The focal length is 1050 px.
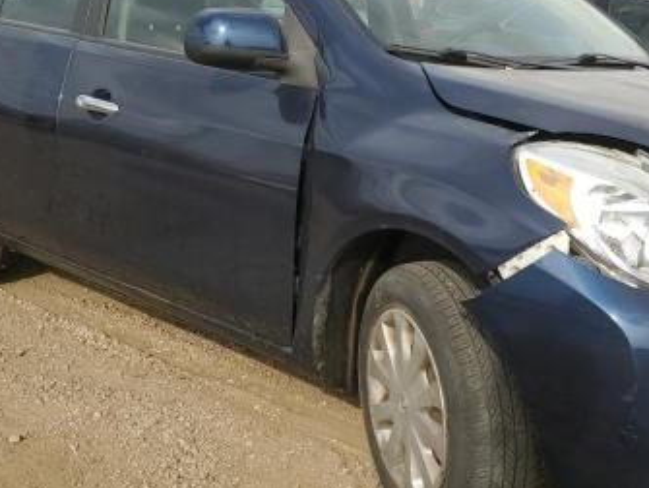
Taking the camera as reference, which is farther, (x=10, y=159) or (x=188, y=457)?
(x=10, y=159)

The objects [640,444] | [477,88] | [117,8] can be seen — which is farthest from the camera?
[117,8]

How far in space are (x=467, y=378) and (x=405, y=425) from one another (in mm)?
329

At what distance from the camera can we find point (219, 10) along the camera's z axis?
9.62 feet

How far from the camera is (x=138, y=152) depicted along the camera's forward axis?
3399mm

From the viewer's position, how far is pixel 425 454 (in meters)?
2.60

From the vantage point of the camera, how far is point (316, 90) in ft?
9.53

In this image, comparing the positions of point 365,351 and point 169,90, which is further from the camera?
point 169,90

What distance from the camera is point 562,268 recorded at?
222cm

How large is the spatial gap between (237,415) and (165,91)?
1.07m

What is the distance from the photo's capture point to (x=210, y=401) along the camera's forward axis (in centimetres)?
357

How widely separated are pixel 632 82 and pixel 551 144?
0.73 metres

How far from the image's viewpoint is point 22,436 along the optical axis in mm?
3336

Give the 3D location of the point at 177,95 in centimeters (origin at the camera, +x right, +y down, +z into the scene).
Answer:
(-45, -46, 329)

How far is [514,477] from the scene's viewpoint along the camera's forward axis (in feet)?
7.95

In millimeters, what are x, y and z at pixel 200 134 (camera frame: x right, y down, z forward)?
(-370, -329, 3178)

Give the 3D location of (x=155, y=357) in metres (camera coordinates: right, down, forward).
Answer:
(-0.62, 0.42, 3.97)

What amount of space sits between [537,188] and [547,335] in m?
0.34

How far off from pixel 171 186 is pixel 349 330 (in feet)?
2.54

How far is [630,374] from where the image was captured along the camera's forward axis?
7.02 ft

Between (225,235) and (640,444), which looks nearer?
(640,444)

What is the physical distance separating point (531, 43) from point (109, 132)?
141cm

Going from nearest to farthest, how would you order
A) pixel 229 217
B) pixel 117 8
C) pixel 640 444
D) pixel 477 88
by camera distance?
1. pixel 640 444
2. pixel 477 88
3. pixel 229 217
4. pixel 117 8
